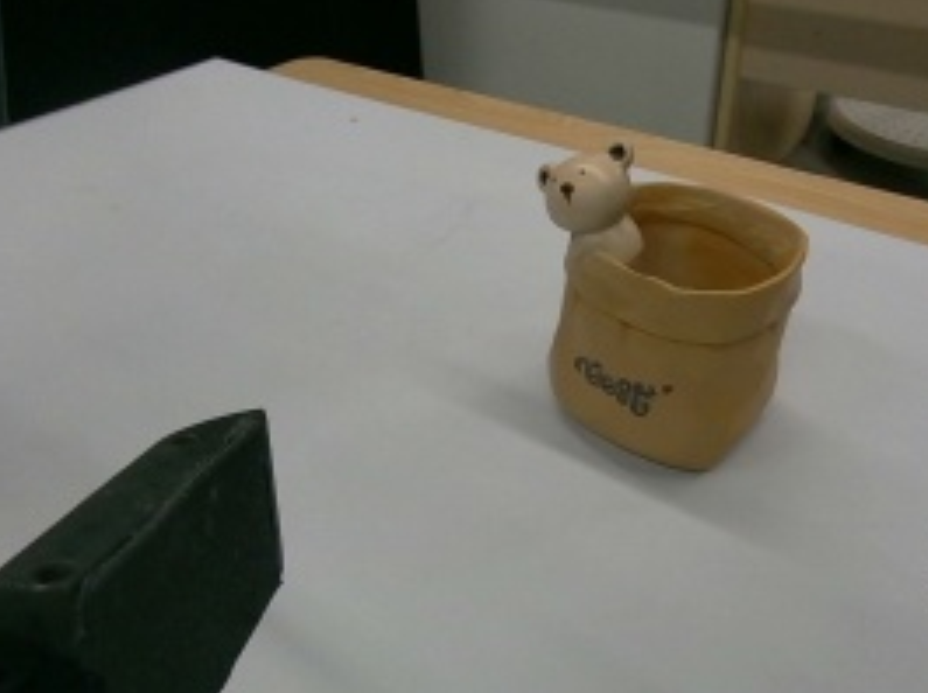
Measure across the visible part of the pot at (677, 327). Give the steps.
Physical span ≈ 9.5 cm
Edge pixels: (591, 427), (696, 187)
Apparent span = √((696 − 591)² + (427 − 187)²) = 262 px
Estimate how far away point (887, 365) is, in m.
0.32
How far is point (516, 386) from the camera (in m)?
0.31
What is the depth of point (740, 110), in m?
1.53
